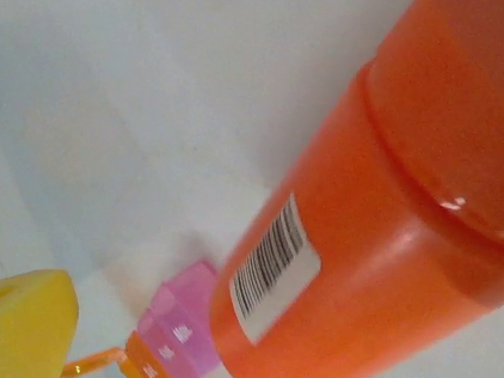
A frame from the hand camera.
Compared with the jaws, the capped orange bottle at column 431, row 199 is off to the right.
